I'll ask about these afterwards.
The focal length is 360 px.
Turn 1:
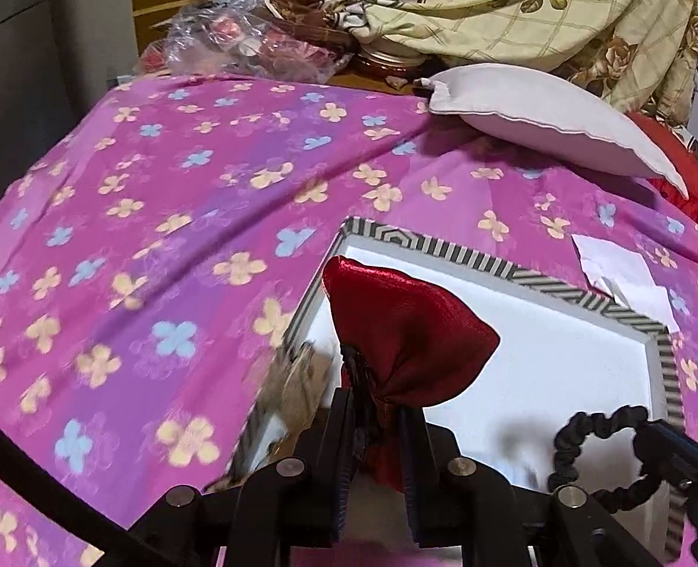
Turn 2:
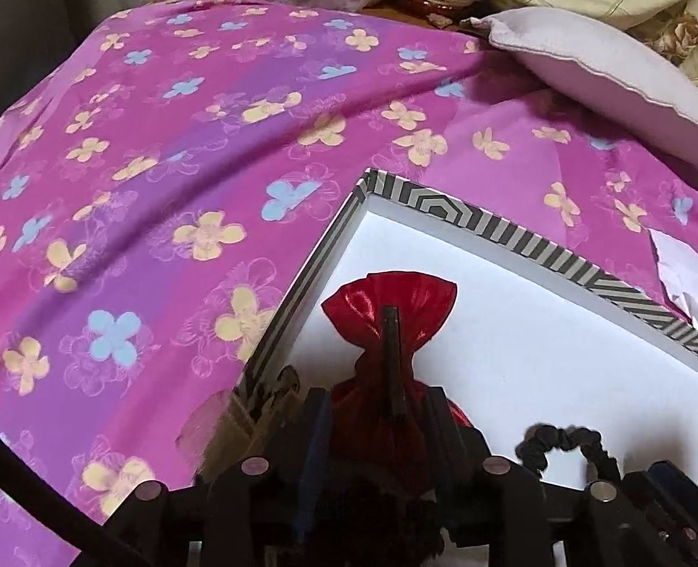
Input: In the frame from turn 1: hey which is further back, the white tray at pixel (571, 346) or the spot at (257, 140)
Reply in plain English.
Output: I think the spot at (257, 140).
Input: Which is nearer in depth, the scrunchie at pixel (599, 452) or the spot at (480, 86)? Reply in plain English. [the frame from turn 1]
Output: It's the scrunchie at pixel (599, 452).
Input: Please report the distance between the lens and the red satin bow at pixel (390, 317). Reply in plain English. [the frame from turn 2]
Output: Its depth is about 168 mm.
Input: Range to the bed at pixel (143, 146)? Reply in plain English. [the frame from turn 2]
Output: Somewhere near 251 mm.
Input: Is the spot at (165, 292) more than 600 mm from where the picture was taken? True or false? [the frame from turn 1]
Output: false
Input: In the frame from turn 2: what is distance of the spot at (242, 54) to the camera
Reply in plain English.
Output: I'd say 328 mm.
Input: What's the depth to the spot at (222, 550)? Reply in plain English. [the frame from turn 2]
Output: 48 mm.
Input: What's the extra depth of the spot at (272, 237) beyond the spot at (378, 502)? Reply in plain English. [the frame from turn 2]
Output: My estimate is 83 mm.
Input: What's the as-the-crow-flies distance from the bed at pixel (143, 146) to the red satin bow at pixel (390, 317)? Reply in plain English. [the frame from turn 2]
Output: My estimate is 246 mm.
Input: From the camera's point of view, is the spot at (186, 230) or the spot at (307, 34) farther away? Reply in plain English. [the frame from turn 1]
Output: The spot at (307, 34) is deeper.
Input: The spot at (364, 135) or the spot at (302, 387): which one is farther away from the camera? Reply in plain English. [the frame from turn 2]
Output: The spot at (364, 135), by depth.
